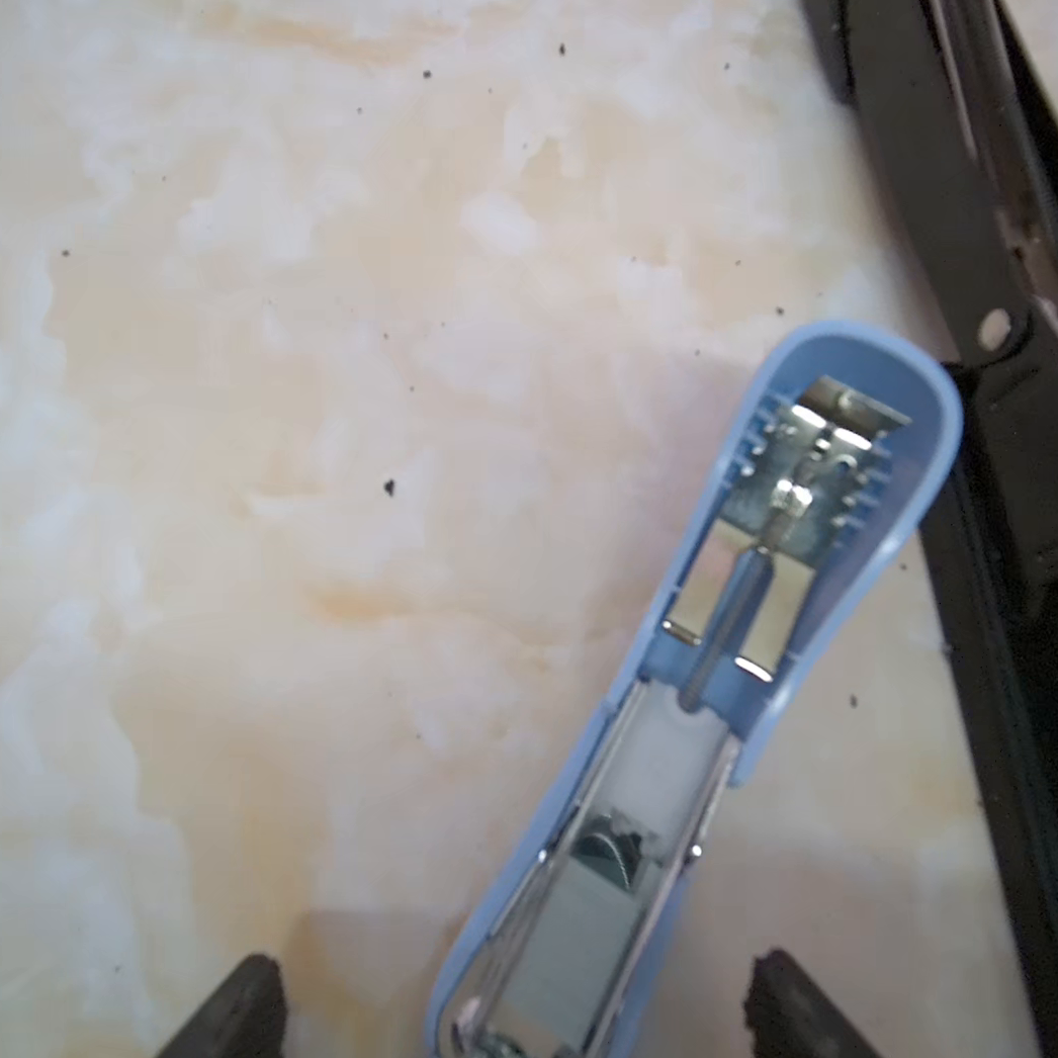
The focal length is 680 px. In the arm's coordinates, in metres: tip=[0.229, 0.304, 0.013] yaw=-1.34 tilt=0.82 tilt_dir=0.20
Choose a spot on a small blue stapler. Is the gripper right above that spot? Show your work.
Small blue stapler: at (833, 462)
Where the gripper would land: (504, 986)
Error right in the image ≈ 0.046 m
Error up in the image ≈ 0.064 m
Image right, in the arm's axes = (cos(yaw), sin(yaw)) = (cos(-1.34), sin(-1.34)) = (0.229, -0.973)
Image up, in the arm's axes = (-sin(yaw), cos(yaw)) = (0.973, 0.229)
Move = error right × image right + error up × image up = 0.046 × (0.229, -0.973) + 0.064 × (0.973, 0.229) = (0.073, -0.030) m
New position = tip + move = (0.229, 0.304) + (0.073, -0.030) = (0.302, 0.274) m
Length of the move = √(0.073² + (-0.030)²) = 0.079 m
Lined up (within 0.02 m)? 0.079 ≥ 0.02, so no
